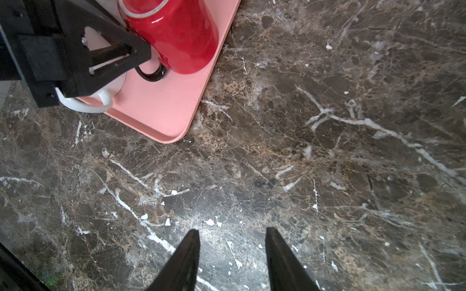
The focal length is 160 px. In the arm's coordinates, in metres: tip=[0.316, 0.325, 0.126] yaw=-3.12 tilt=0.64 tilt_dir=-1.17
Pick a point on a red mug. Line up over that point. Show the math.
Red mug: pixel (177, 25)
Where the gripper would land: (254, 198)
Error right in the image ≈ -0.067 m
Error up in the image ≈ 0.171 m
Image right, in the arm's axes = (cos(yaw), sin(yaw)) = (cos(-3.12), sin(-3.12)) = (-1.000, -0.022)
Image up, in the arm's axes = (-sin(yaw), cos(yaw)) = (0.022, -1.000)
Move = error right × image right + error up × image up = -0.067 × (-1.000, -0.022) + 0.171 × (0.022, -1.000) = (0.071, -0.170) m
New position = tip + move = (0.316, 0.325) + (0.071, -0.170) = (0.387, 0.155) m
Distance to move = √(0.071² + (-0.170)²) = 0.184 m
Lined up already (within 0.02 m)? 0.184 ≥ 0.02, so no
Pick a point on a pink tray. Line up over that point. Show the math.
Pink tray: pixel (156, 107)
Where the gripper would land: (254, 198)
Error right in the image ≈ -0.145 m
Error up in the image ≈ 0.119 m
Image right, in the arm's axes = (cos(yaw), sin(yaw)) = (cos(-3.12), sin(-3.12)) = (-1.000, -0.022)
Image up, in the arm's axes = (-sin(yaw), cos(yaw)) = (0.022, -1.000)
Move = error right × image right + error up × image up = -0.145 × (-1.000, -0.022) + 0.119 × (0.022, -1.000) = (0.148, -0.116) m
New position = tip + move = (0.316, 0.325) + (0.148, -0.116) = (0.464, 0.209) m
Distance to move = √(0.148² + (-0.116)²) = 0.188 m
Lined up already (within 0.02 m)? 0.188 ≥ 0.02, so no
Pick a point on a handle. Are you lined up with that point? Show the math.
Handle: pixel (153, 77)
Where the gripper would land: (254, 198)
Error right in the image ≈ -0.145 m
Error up in the image ≈ 0.158 m
Image right, in the arm's axes = (cos(yaw), sin(yaw)) = (cos(-3.12), sin(-3.12)) = (-1.000, -0.022)
Image up, in the arm's axes = (-sin(yaw), cos(yaw)) = (0.022, -1.000)
Move = error right × image right + error up × image up = -0.145 × (-1.000, -0.022) + 0.158 × (0.022, -1.000) = (0.148, -0.155) m
New position = tip + move = (0.316, 0.325) + (0.148, -0.155) = (0.464, 0.170) m
Distance to move = √(0.148² + (-0.155)²) = 0.214 m
Lined up (within 0.02 m)? 0.214 ≥ 0.02, so no
